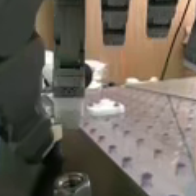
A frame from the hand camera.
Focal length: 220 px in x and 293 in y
Distance of the spot at pixel 123,51 from the lens?
(A) 9.4 ft
(B) 39.1 ft
(C) 19.2 ft
A
What depth would a depth sensor at the camera report for the spot at pixel 139,34?
(A) 4.6 ft
(B) 14.1 ft
(C) 9.7 ft
(D) 6.6 ft
C
Could you figure out which of the silver hexagonal metal nut at 72,191 and the spot at pixel 115,79 is farther away?
(A) the silver hexagonal metal nut at 72,191
(B) the spot at pixel 115,79
B
I need to know which of the spot at pixel 71,131 and the spot at pixel 116,82 is farther from the camera.
(A) the spot at pixel 116,82
(B) the spot at pixel 71,131
A
depth from camera for the spot at pixel 188,20
(A) 10.6 ft
(B) 5.5 ft
A
Estimate the true distance between the silver hexagonal metal nut at 72,191 and the spot at pixel 139,34.
(A) 18.2 ft
(B) 9.8 ft
B
